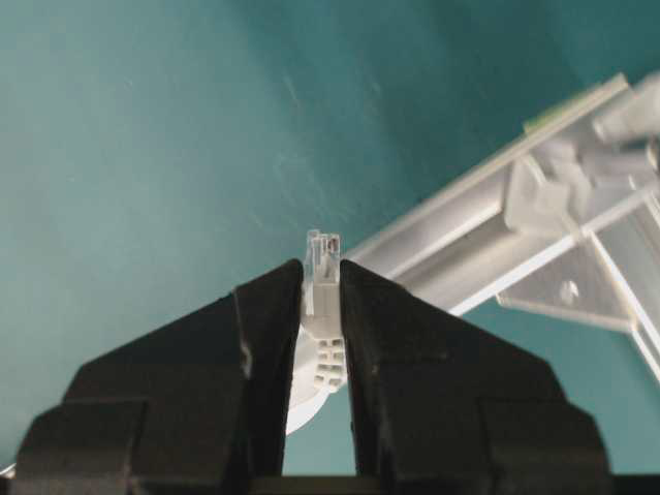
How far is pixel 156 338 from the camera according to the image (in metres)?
0.092

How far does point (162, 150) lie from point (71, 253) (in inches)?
1.89

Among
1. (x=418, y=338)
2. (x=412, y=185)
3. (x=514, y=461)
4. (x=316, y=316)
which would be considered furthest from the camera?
(x=412, y=185)

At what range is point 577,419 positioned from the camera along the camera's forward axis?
74 millimetres

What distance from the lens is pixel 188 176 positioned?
0.225 meters

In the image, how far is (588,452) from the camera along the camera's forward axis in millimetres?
69

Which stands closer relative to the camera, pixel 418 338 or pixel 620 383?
pixel 418 338

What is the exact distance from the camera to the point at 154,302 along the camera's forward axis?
229mm

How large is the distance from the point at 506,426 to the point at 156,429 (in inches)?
1.48

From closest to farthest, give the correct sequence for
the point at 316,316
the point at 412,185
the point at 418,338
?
the point at 418,338
the point at 316,316
the point at 412,185

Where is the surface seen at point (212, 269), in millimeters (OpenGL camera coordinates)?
(-40, -7, -226)

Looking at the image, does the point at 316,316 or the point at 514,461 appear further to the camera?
the point at 316,316

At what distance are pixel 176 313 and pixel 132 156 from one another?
0.181ft

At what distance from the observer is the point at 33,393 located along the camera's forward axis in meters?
0.235

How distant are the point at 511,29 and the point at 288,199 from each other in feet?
0.291

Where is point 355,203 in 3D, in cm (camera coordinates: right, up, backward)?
(0.8, 1.5, -22.0)

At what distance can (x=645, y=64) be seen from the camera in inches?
8.21

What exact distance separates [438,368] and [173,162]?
161 mm

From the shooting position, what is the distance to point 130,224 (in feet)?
0.748

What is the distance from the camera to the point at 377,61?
216 millimetres

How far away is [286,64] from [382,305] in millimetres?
131

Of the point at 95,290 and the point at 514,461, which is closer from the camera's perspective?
the point at 514,461

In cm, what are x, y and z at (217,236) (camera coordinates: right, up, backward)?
(-3.8, 0.4, -22.5)
